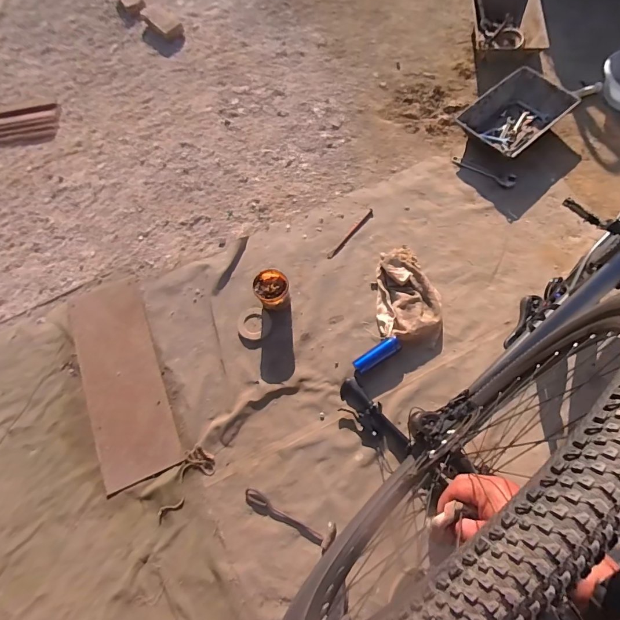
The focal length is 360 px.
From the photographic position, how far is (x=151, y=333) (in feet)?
4.423

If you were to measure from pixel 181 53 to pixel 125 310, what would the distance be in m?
1.379

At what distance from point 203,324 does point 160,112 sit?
1.058 meters

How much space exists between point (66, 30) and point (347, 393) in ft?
6.908

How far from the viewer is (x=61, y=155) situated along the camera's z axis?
1.633 metres

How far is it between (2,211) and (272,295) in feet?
3.899

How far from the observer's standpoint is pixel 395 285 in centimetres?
131.4

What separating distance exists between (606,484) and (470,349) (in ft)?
3.653

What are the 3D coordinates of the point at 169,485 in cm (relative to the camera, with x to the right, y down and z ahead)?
(-44.0, 56.1, 114.4)

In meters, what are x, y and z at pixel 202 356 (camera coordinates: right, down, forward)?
(-0.381, 0.176, 1.324)

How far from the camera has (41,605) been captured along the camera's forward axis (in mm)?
1051

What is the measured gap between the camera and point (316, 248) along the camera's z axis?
4.756ft

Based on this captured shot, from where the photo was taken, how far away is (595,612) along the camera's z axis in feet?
0.865

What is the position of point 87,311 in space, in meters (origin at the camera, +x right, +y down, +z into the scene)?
(-0.822, 0.014, 1.420)

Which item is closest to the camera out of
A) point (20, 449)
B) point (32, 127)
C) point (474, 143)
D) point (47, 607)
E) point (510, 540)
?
point (510, 540)

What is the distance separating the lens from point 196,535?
42.35 inches

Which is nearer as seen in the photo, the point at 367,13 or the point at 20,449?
the point at 20,449

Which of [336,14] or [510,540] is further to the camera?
[336,14]

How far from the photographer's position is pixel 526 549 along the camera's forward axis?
0.599 ft

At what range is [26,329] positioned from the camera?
1417 mm

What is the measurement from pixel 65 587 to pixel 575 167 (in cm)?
237.3

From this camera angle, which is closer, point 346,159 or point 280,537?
point 280,537

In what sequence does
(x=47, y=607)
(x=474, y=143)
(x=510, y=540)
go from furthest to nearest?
(x=474, y=143) > (x=47, y=607) > (x=510, y=540)
